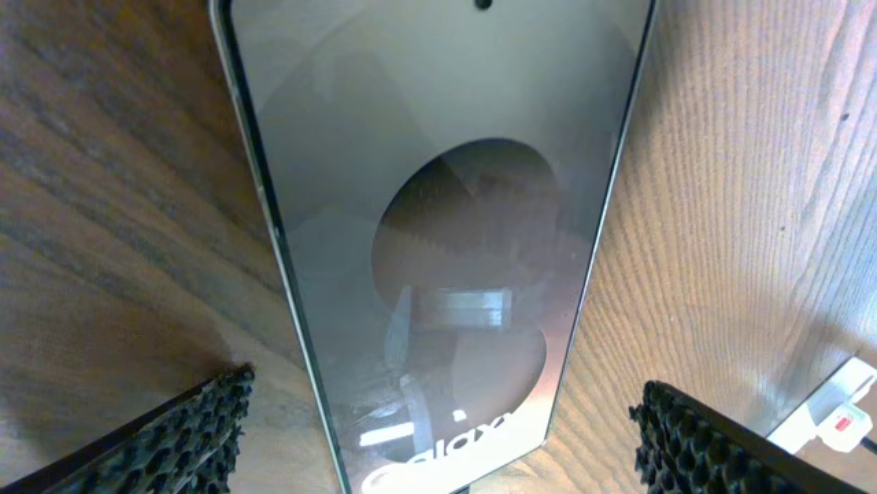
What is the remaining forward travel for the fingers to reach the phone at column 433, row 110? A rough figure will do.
0.01 m
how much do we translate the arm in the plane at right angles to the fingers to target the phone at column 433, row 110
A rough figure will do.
Left: 0.00 m; up: 0.06 m
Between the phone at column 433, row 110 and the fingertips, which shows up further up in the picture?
The phone at column 433, row 110
